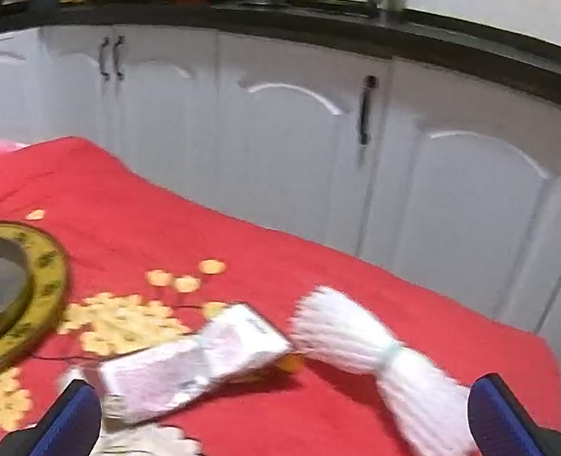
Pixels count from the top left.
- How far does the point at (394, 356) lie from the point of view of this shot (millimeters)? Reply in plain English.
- The camera is separated from the point at (394, 356) by 233 millimeters.
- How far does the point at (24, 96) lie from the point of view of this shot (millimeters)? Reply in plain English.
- The camera is separated from the point at (24, 96) by 1317 millimeters.
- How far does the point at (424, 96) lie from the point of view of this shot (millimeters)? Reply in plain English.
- The camera is separated from the point at (424, 96) by 709 millimeters.
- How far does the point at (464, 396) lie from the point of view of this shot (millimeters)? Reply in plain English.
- The camera is separated from the point at (464, 396) by 218 millimeters.
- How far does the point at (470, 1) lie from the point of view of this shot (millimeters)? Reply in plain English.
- The camera is separated from the point at (470, 1) by 1059 millimeters.
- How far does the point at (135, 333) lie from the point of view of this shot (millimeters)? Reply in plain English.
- The camera is separated from the point at (135, 333) by 270 millimeters.
